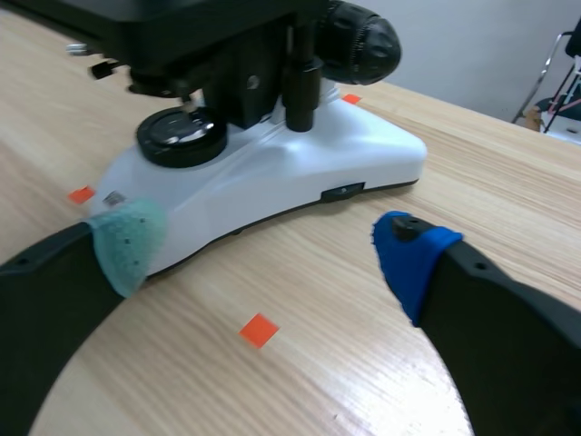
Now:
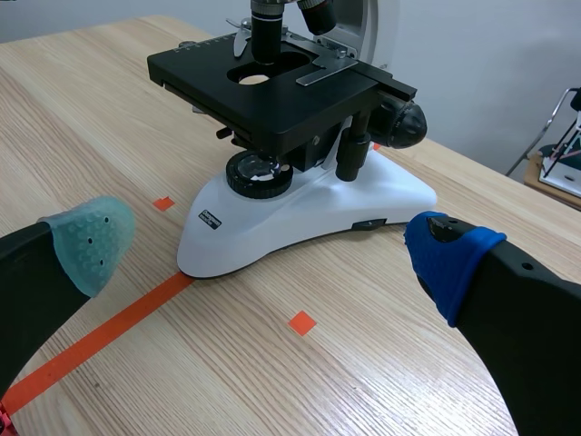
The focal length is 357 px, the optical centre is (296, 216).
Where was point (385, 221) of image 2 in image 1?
[363, 185]
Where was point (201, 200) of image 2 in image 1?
[109, 180]
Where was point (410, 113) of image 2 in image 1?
[376, 29]
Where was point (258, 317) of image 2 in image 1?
[198, 329]
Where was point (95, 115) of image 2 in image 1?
[7, 102]
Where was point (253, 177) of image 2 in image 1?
[171, 139]
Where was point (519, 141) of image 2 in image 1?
[512, 99]
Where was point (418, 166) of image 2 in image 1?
[402, 121]
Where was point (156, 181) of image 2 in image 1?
[75, 169]
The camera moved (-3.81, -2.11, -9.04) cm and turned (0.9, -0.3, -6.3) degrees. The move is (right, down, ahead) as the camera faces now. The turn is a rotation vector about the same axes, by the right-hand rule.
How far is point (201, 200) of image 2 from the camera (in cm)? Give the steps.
Same point in image 1: (109, 180)
Lens distortion: small
Corrected for the turn = (109, 180) rotated by (-0.9, 0.3, 6.3) degrees = (116, 166)
Parallax in x = 116 - 201 = -85 px
Pixels from centre = 116 - 296 = -180 px
Depth = (focal length * move right - pixels from centre * move ahead) / parallax = (357 * (-3.81) - (-180) * (-9.04)) / (-85) = (-1360.17 - 1627.2) / (-85) = -2987.37 / (-85) = 35.1 cm
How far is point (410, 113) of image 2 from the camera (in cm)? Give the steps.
Same point in image 1: (376, 29)
Lens distortion: small
Corrected for the turn = (376, 29) rotated by (-0.9, 0.3, 6.3) degrees = (397, 46)
Parallax in y = 46 - 113 = -67 px
Pixels from centre = 46 - 216 = -170 px
Depth = (focal length * move down - pixels from centre * move ahead) / parallax = (357 * (-2.11) - (-170) * (-9.04)) / (-67) = (-753.27 - 1536.8) / (-67) = -2290.07 / (-67) = 34.2 cm
